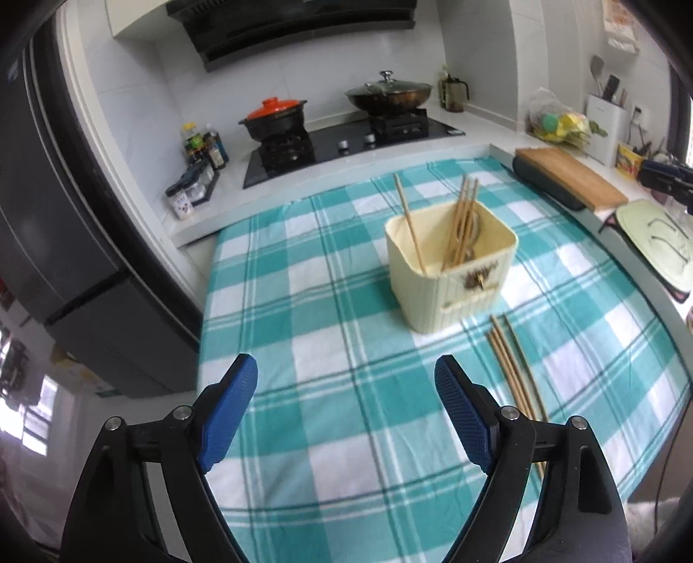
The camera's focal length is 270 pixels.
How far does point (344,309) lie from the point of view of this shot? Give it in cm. 43.1cm
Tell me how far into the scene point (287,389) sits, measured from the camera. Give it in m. 0.355m
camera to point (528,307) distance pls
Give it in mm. 355mm
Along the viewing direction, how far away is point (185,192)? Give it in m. 0.686m
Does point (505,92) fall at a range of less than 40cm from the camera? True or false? False
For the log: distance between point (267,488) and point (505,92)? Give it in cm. 128.3cm
